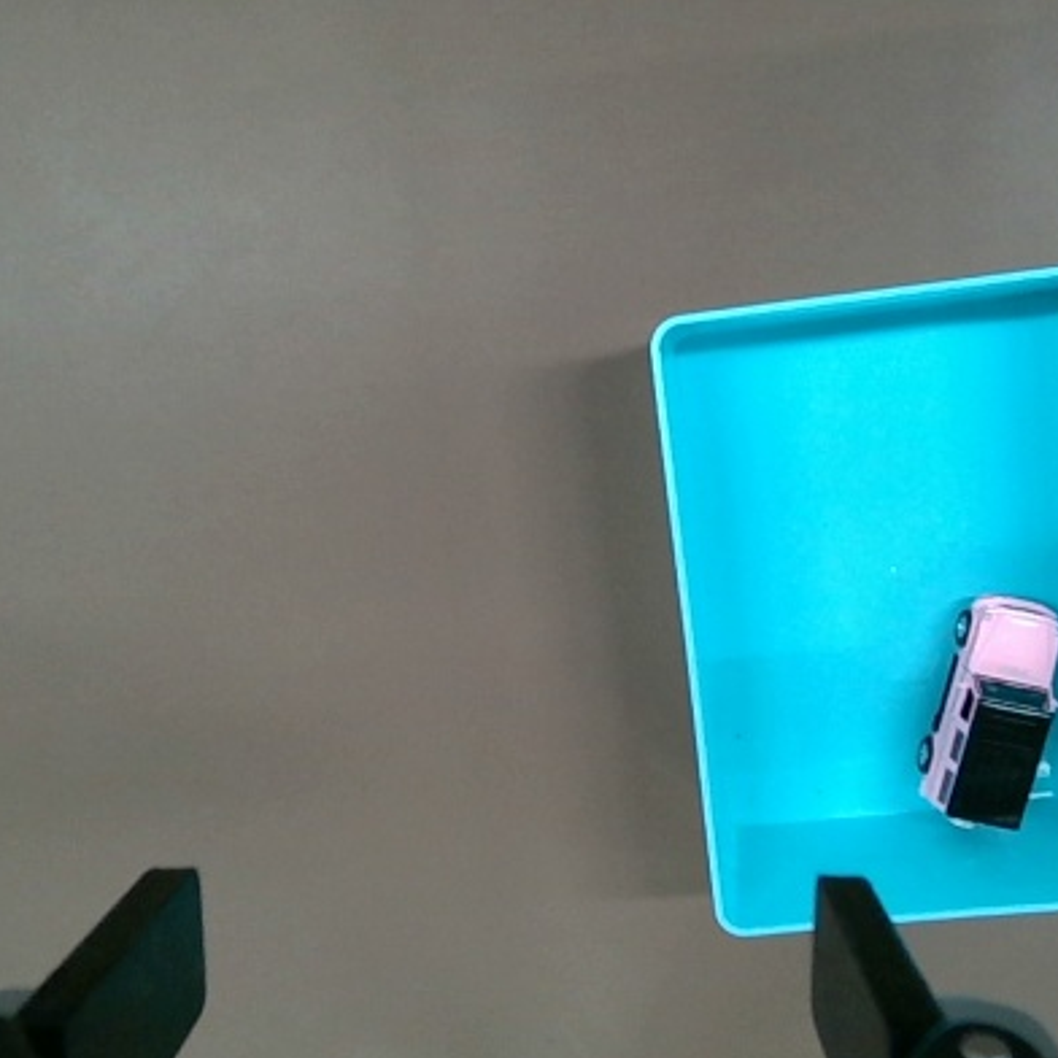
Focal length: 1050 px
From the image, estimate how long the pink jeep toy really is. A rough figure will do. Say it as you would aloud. One hundred twenty-seven millimetres.
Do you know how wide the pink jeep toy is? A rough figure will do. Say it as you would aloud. Fifty-six millimetres.
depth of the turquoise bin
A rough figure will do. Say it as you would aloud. Five hundred eighty-five millimetres.
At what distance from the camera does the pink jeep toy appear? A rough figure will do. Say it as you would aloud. Five hundred fifty-nine millimetres.
